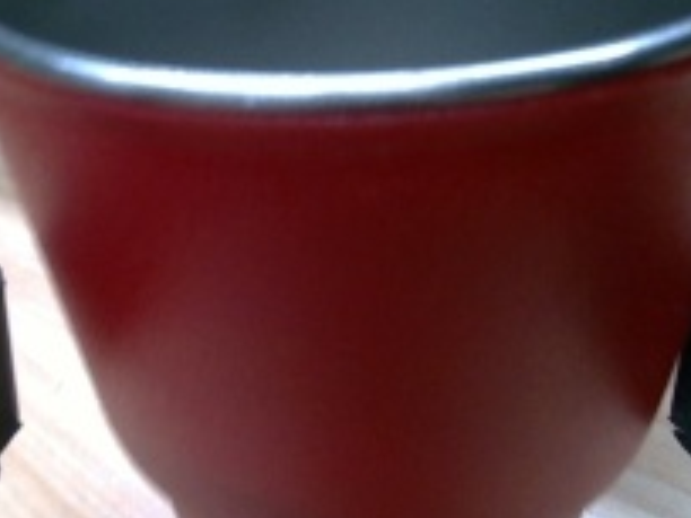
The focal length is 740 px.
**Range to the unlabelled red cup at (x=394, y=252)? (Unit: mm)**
56

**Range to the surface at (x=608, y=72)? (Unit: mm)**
50

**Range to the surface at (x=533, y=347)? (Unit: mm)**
66

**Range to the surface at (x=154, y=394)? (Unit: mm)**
75

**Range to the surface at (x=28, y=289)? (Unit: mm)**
230

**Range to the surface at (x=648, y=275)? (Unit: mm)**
67

